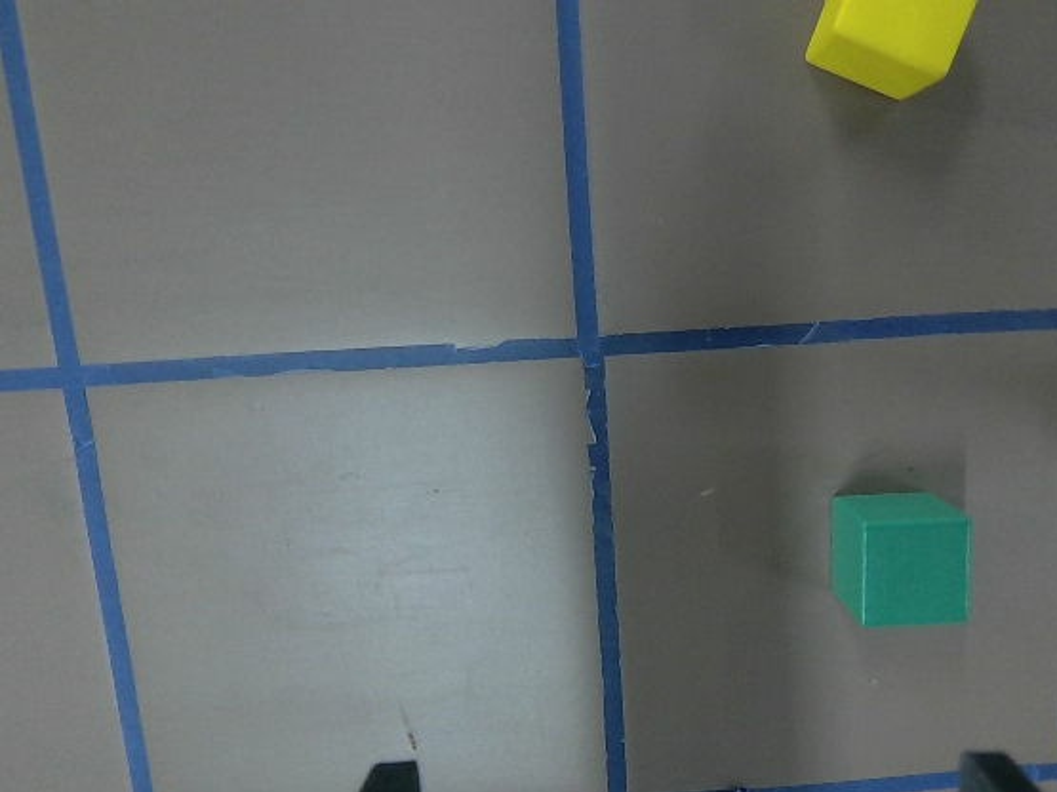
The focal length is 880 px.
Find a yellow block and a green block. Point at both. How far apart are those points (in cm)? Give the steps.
Yellow block: at (890, 46), depth ≈ 34.7 cm
Green block: at (903, 543), depth ≈ 38.6 cm
Offset in the image plane ≈ 20.0 cm
Depth offset = 38.6 - 34.7 = 3.9 cm
Straight-line distance = √(offset in the image plane² + depth offset²) = √(20.0² + 3.9²) = 20.4 cm
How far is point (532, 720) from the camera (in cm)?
45.1
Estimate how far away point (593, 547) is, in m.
0.43
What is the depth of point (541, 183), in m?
0.40
